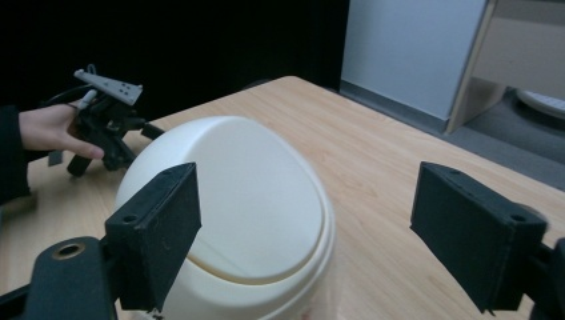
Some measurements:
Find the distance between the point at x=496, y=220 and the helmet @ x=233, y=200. Around 11.3 cm
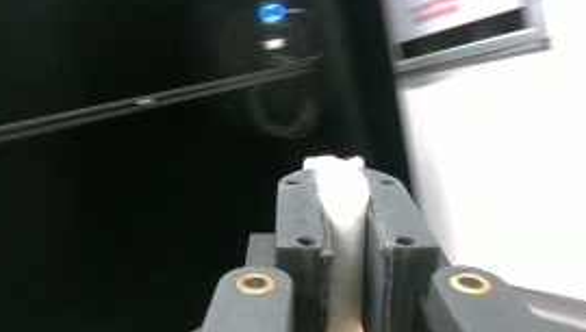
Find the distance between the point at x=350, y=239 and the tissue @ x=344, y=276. Around 0.8 cm
